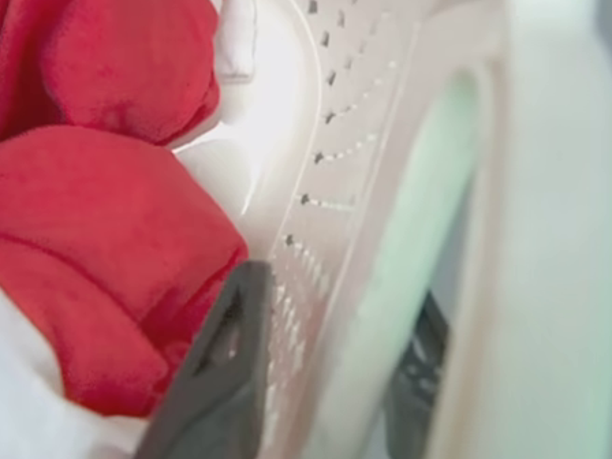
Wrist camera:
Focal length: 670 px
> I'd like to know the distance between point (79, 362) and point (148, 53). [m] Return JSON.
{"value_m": 0.098}
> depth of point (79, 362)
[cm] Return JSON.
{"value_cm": 14.8}
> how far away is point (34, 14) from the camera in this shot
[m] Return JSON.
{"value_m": 0.180}
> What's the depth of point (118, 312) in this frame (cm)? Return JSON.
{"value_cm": 16.1}
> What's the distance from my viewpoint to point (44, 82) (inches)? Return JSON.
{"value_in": 7.5}
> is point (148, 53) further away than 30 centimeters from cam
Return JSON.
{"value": false}
